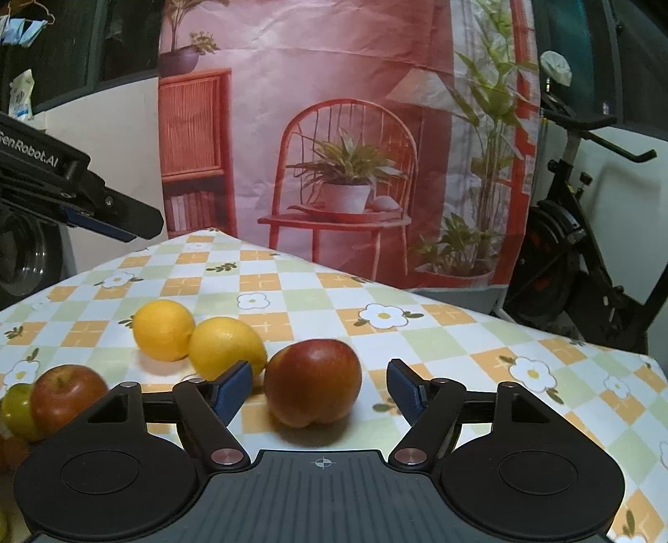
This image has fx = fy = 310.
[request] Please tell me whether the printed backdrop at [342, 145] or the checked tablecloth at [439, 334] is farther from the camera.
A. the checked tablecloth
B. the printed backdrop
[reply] B
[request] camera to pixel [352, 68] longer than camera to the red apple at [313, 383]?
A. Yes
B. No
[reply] A
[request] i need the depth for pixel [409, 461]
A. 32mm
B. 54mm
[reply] B
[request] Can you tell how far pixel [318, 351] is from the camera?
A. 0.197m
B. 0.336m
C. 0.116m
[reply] A
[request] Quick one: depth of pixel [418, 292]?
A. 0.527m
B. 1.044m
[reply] B
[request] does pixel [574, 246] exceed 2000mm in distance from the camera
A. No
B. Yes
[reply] A
